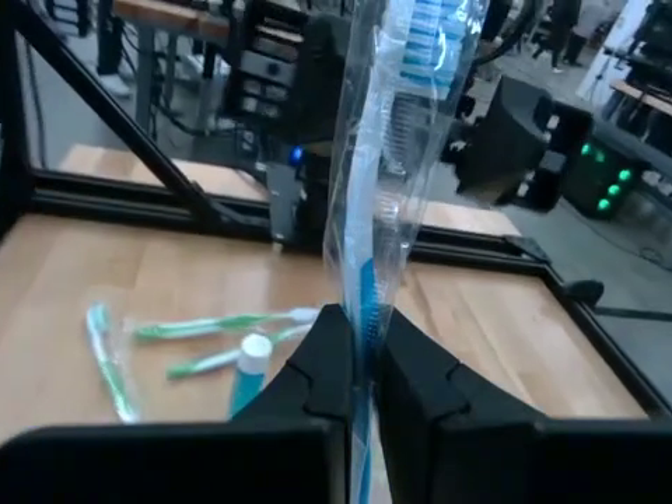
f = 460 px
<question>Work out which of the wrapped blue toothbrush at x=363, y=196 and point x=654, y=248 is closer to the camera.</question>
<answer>the wrapped blue toothbrush at x=363, y=196</answer>
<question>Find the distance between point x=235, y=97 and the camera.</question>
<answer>roughly 22.8 cm</answer>
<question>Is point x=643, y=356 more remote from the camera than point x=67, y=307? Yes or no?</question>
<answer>yes</answer>
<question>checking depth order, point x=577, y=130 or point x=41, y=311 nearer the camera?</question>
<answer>point x=577, y=130</answer>
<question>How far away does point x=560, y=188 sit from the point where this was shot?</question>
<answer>roughly 25.2 cm</answer>
